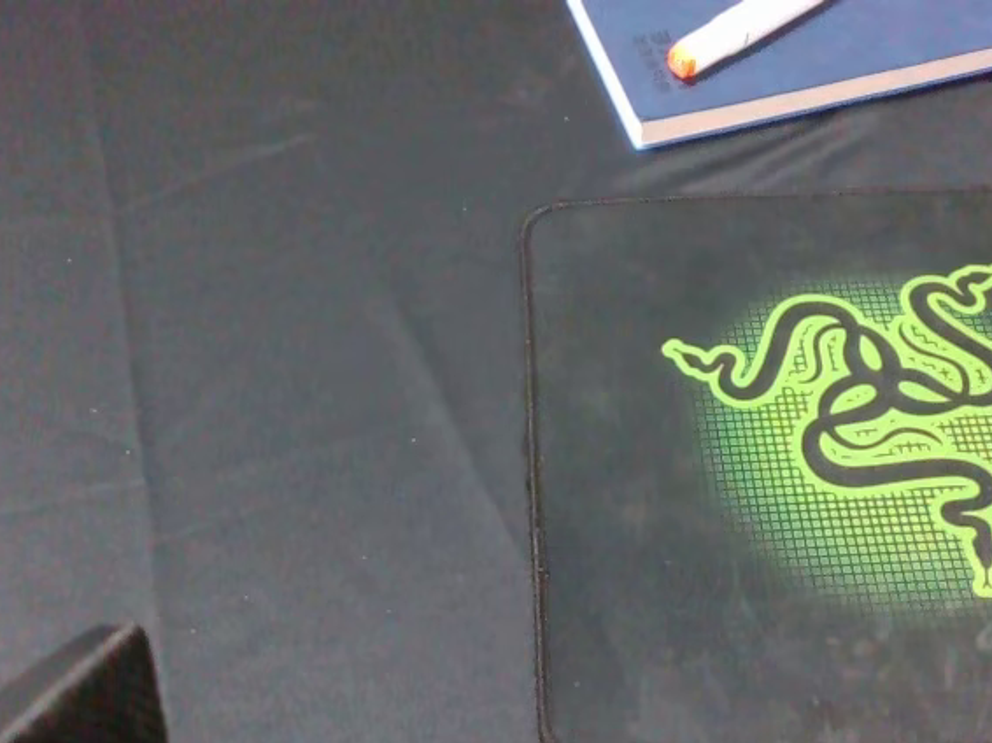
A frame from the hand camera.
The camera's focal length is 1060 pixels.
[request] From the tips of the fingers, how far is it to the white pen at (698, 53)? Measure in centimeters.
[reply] Approx. 40.9 centimeters.
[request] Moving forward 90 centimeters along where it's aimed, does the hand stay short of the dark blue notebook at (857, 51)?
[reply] No.
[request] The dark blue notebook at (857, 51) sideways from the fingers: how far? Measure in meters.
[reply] Right: 0.137 meters.
